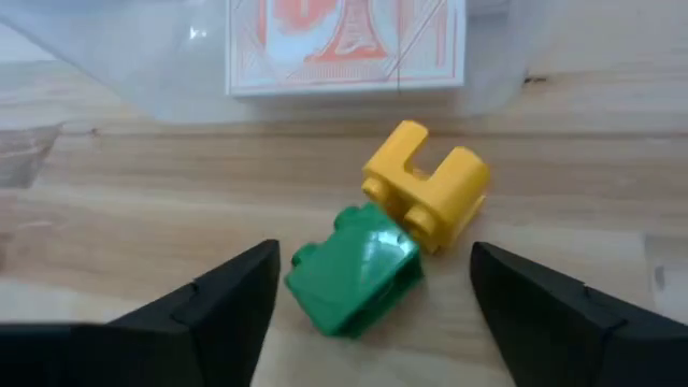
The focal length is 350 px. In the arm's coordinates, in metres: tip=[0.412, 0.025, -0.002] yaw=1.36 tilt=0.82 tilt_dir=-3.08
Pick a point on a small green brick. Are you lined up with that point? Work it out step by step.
Small green brick: at (355, 270)
Going straight down, the gripper lands at: (377, 254)
Gap right in the image ≈ -0.002 m
Gap up in the image ≈ -0.009 m
Image right, in the arm's axes = (cos(yaw), sin(yaw)) = (cos(1.36), sin(1.36)) = (0.209, 0.978)
Image up, in the arm's axes = (-sin(yaw), cos(yaw)) = (-0.978, 0.209)
Move = gap right × image right + gap up × image up = -0.002 × (0.209, 0.978) + (-0.009) × (-0.978, 0.209) = (0.008, -0.004) m
New position = tip + move = (0.412, 0.025) + (0.008, -0.004) = (0.420, 0.021) m
Distance to move = √(0.008² + (-0.004)²) = 0.009 m
Lined up (within 0.02 m)? 0.009 < 0.02, so yes
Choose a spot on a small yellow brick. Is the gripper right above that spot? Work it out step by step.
Small yellow brick: at (431, 188)
Going straight down, the gripper lands at: (377, 254)
Gap right in the image ≈ 0.019 m
Gap up in the image ≈ 0.012 m
Image right, in the arm's axes = (cos(yaw), sin(yaw)) = (cos(1.36), sin(1.36)) = (0.209, 0.978)
Image up, in the arm's axes = (-sin(yaw), cos(yaw)) = (-0.978, 0.209)
Move = gap right × image right + gap up × image up = 0.019 × (0.209, 0.978) + 0.012 × (-0.978, 0.209) = (-0.008, 0.021) m
New position = tip + move = (0.412, 0.025) + (-0.008, 0.021) = (0.404, 0.046) m
Distance to move = √((-0.008)² + 0.021²) = 0.022 m
Lined up (within 0.02 m)? 0.022 ≥ 0.02, so no
